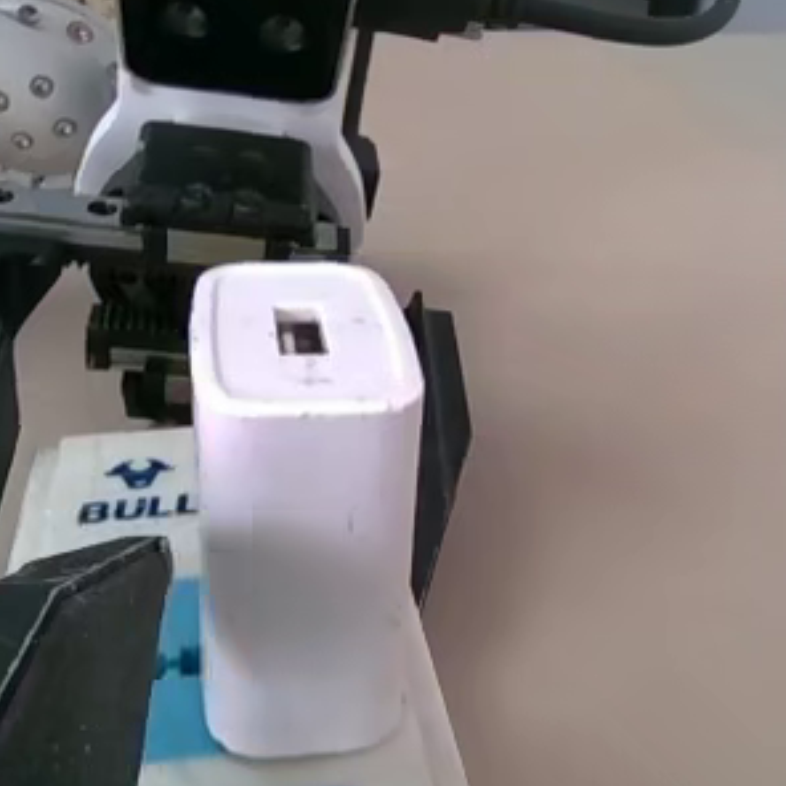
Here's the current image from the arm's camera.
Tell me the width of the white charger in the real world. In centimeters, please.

Looks like 2.5cm.

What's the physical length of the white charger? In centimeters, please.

I'd say 6.6cm.

